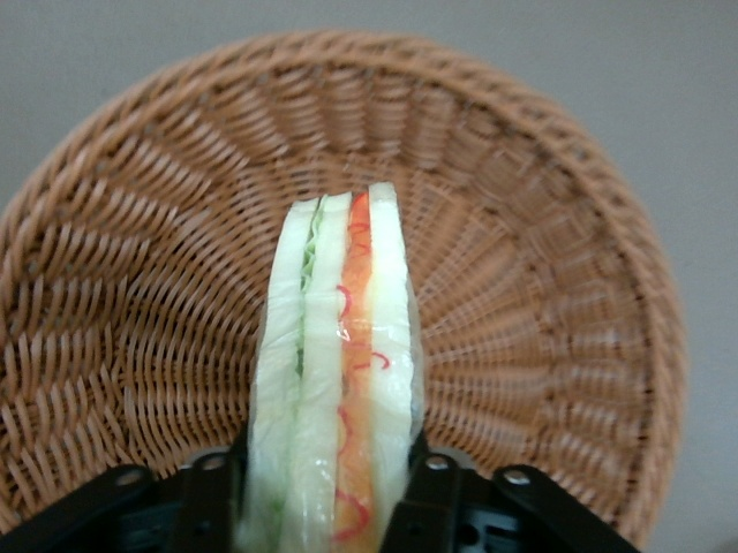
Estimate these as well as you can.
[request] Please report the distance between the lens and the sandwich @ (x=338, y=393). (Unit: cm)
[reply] 12.5cm
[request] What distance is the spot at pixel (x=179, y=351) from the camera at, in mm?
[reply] 217mm
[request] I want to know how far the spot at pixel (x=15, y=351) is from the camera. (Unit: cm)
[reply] 18.0cm
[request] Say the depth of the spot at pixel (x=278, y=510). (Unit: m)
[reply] 0.115m
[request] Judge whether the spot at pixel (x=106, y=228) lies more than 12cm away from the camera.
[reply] yep
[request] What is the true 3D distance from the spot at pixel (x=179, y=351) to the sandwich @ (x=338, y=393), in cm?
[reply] 12.5cm
